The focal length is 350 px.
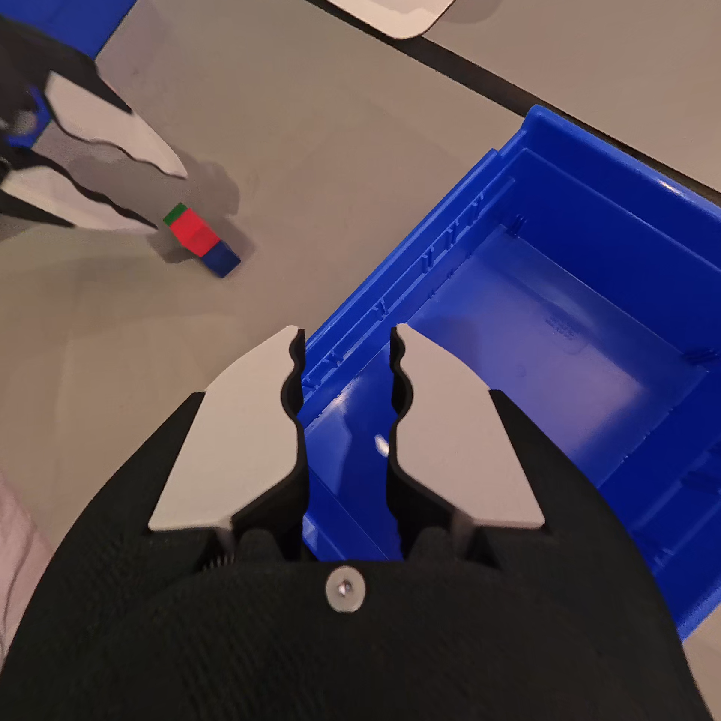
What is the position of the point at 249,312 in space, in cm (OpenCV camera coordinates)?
(-10.6, -4.5, 32.1)

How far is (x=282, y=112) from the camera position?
34.5cm

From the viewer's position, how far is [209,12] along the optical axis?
37.9 centimetres

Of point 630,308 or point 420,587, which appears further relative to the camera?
point 630,308

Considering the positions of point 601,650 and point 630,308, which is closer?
point 601,650

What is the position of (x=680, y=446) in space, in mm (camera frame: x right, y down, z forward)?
(198, 53, 224)

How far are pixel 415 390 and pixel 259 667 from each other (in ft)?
0.22

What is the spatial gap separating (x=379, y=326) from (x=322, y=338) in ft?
0.21

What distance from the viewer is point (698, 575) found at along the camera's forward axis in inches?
6.46

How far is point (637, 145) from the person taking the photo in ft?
0.94

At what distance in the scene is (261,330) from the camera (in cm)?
31.6

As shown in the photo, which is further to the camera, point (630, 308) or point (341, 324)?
point (630, 308)

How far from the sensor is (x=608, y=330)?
0.878 feet

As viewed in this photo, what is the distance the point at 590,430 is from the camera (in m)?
0.26

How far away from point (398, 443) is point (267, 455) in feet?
0.10

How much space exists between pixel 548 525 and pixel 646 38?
441 millimetres

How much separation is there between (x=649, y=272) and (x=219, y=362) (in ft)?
1.10

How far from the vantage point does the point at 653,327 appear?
10.17 inches

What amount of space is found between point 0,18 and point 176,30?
32.0 cm

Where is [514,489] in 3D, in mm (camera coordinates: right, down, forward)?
(30, 25, 70)

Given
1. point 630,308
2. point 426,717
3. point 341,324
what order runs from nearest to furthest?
point 426,717
point 341,324
point 630,308

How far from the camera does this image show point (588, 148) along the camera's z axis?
19.1 centimetres

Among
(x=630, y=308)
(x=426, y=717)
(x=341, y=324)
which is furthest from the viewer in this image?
(x=630, y=308)
